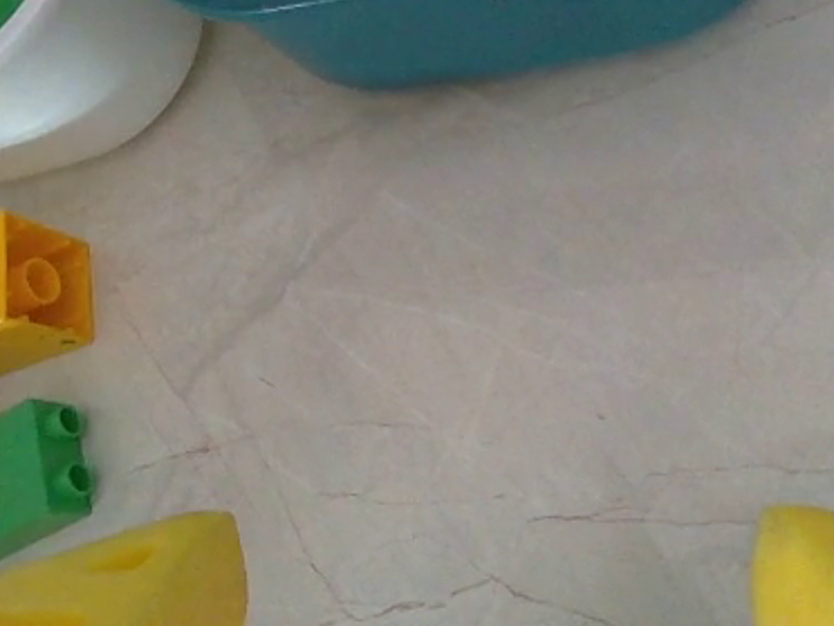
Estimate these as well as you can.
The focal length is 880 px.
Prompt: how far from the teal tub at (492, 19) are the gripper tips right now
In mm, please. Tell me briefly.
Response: Right now, the teal tub at (492, 19) is 122 mm from the gripper tips.

